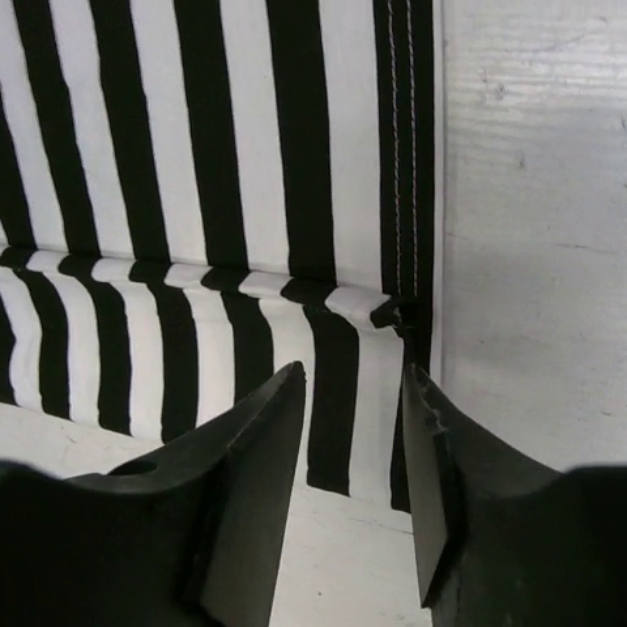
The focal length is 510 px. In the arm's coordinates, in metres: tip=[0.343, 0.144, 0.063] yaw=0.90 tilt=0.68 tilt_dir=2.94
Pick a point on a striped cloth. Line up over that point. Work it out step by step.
Striped cloth: at (209, 169)
Spot straight below the gripper: (399, 332)
Offset right in the picture ~ -0.079 m
Offset up in the picture ~ 0.057 m
Picture right, in the arm's axes = (cos(yaw), sin(yaw)) = (cos(0.90), sin(0.90)) = (0.622, 0.783)
Picture up, in the arm's axes = (-sin(yaw), cos(yaw)) = (-0.783, 0.622)
Move = offset right * picture right + offset up * picture up = -0.079 * (0.622, 0.783) + 0.057 * (-0.783, 0.622) = (-0.094, -0.026) m
Goal = tip + move = (0.343, 0.144) + (-0.094, -0.026) = (0.249, 0.118) m
Length of the move = sqrt((-0.094)**2 + (-0.026)**2) = 0.098 m
Lined up already (within 0.02 m)? 0.098 >= 0.02, so no
